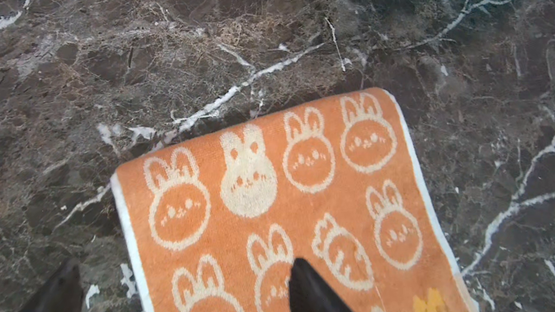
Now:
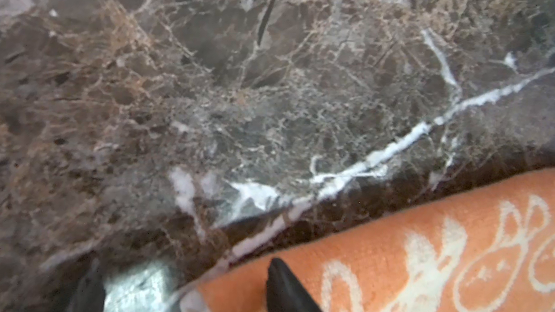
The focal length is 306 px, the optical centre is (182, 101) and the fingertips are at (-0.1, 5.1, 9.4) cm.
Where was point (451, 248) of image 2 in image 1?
[252, 137]
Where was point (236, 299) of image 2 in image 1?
[129, 173]
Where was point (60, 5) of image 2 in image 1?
[42, 68]
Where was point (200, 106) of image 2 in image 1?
[106, 96]
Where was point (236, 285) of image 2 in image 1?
[129, 168]
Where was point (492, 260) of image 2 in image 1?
[304, 150]
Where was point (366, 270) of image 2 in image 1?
[197, 148]
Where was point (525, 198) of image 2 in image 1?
[303, 109]
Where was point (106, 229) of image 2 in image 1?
[70, 154]
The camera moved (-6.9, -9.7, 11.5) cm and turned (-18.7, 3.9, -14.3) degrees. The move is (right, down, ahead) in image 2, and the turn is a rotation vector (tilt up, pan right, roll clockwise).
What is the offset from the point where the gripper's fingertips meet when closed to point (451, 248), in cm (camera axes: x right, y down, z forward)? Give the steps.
Same point in image 1: (252, 137)
Lens distortion: small
Corrected for the turn = (252, 137) rotated by (18.7, -3.9, 14.3) degrees = (232, 51)
Shift in x = 232 − 451 = -219 px
Pixels from centre = 232 − 182 = 50 px
Depth = (focal length × move right − pixels from centre × move ahead) / shift = (306 × (-6.9) − 50 × 11.5) / (-219) = (-2111.4 − 575) / (-219) = -2686.4 / (-219) = 12.3 cm
Right of the camera ≈ 10.9 cm
Down from the camera ≈ 5.5 cm
Offset = (right, down, depth) − fingertips = (10.9, 5.5, 12.3) − (-0.1, 5.1, 9.4) = (11.0, 0.4, 2.9) cm
Between the fingers? no
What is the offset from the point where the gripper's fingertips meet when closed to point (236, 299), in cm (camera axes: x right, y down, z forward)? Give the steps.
Same point in image 1: (129, 173)
Lens distortion: small
Corrected for the turn = (129, 173) rotated by (18.7, -3.9, 14.3) degrees = (105, 55)
Shift in y = 55 − 299 = -244 px
Pixels from centre = 55 − 101 = -46 px
Depth = (focal length × move down − pixels from centre × move ahead) / shift = (306 × (-9.7) − (-46) × 11.5) / (-244) = (-2968.2 − (-529)) / (-244) = -2439.2 / (-244) = 10.0 cm
Right of the camera ≈ 1.8 cm
Down from the camera ≈ 6.1 cm
Offset = (right, down, depth) − fingertips = (1.8, 6.1, 10.0) − (-0.1, 5.1, 9.4) = (1.9, 1.0, 0.6) cm
Between the fingers? maybe
